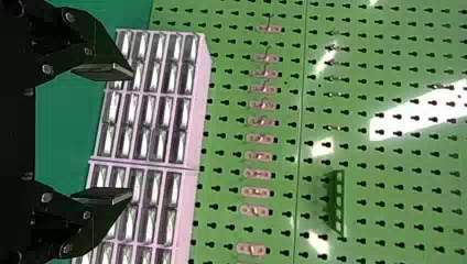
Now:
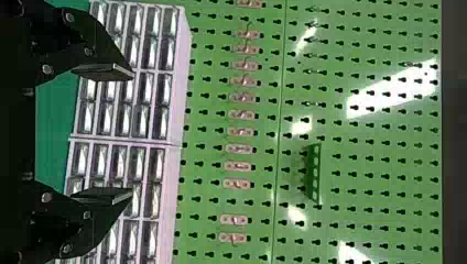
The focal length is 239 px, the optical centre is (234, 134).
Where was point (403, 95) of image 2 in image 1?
[434, 119]
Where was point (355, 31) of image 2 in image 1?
[377, 53]
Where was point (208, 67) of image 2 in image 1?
[227, 91]
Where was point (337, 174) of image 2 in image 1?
[363, 203]
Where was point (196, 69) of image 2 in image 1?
[215, 93]
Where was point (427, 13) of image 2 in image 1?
[457, 34]
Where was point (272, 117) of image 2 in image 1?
[292, 141]
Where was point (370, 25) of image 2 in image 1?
[394, 47]
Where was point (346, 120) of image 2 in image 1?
[371, 145]
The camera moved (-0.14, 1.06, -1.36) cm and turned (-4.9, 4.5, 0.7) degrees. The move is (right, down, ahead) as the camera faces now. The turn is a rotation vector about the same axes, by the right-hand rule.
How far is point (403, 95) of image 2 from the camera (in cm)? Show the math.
In image 1: (434, 119)
Lens distortion: small
Without the rotation = (434, 119) rotated by (4.9, -4.5, -0.7) degrees = (405, 98)
Shift in y = 98 - 95 = 3 px, too small to triangulate
Depth: about 72.8 cm
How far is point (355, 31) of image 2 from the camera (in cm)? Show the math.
In image 1: (377, 53)
Lens distortion: small
Without the rotation = (377, 53) rotated by (4.9, -4.5, -0.7) degrees = (356, 32)
Shift in x = 356 - 355 = 1 px, too small to triangulate
Depth: about 73.5 cm
